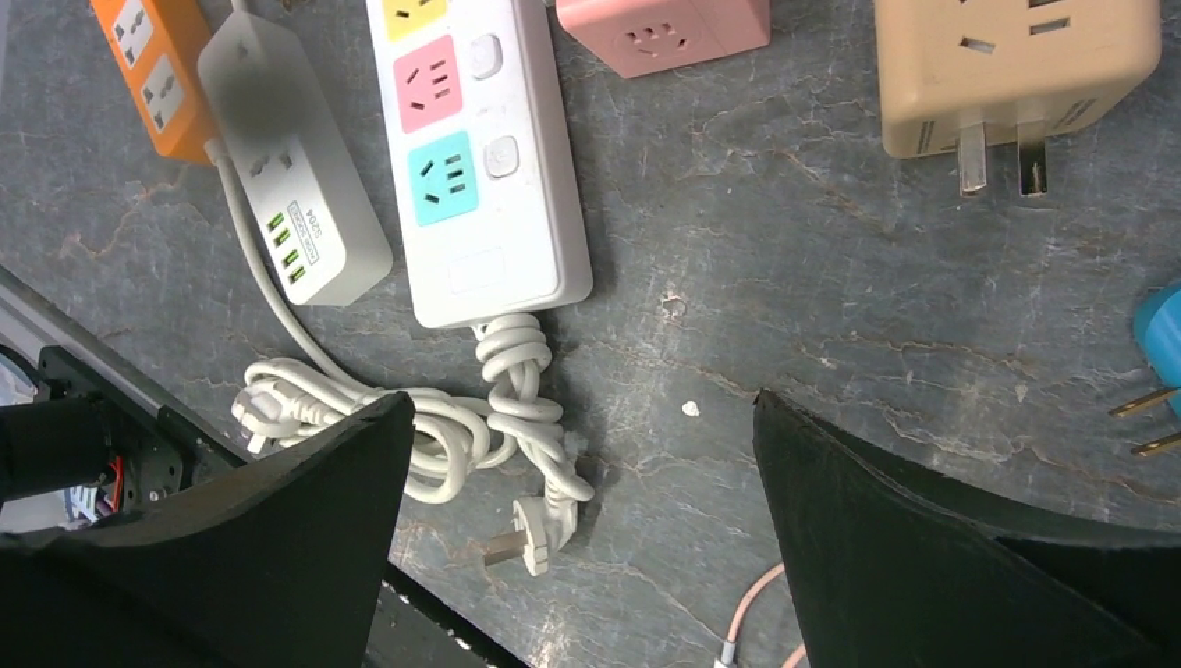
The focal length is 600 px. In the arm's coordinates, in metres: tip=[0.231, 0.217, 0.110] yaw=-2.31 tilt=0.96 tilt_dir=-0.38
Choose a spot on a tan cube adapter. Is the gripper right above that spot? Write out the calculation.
Tan cube adapter: pixel (1006, 70)
Where the gripper would land: (700, 375)
Gap right in the picture ≈ 0.093 m
Gap up in the picture ≈ 0.081 m
Picture right, in the arm's axes = (cos(yaw), sin(yaw)) = (cos(-2.31), sin(-2.31)) = (-0.674, -0.739)
Picture up, in the arm's axes = (-sin(yaw), cos(yaw)) = (0.739, -0.674)
Move = gap right * picture right + gap up * picture up = 0.093 * (-0.674, -0.739) + 0.081 * (0.739, -0.674) = (-0.003, -0.123) m
Goal = tip + move = (0.231, 0.217) + (-0.003, -0.123) = (0.228, 0.094) m
Length of the move = sqrt((-0.003)^2 + (-0.123)^2) = 0.123 m
Lined up (within 0.02 m)? 0.123 >= 0.02, so no
